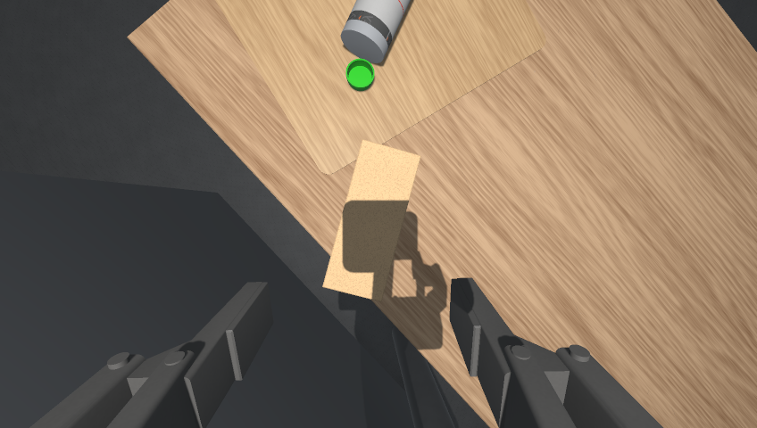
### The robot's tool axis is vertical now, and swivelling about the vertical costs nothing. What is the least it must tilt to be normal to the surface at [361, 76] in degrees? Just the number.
0

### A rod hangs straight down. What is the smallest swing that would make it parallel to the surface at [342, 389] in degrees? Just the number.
0

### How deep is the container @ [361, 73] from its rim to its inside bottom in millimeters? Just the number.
15

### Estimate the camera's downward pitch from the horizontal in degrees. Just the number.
86

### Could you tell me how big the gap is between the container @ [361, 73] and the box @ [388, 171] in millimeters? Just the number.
116

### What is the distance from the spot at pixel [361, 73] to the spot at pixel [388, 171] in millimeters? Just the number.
261

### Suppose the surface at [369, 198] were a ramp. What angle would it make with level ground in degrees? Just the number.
0

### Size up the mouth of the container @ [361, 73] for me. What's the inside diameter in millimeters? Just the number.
37

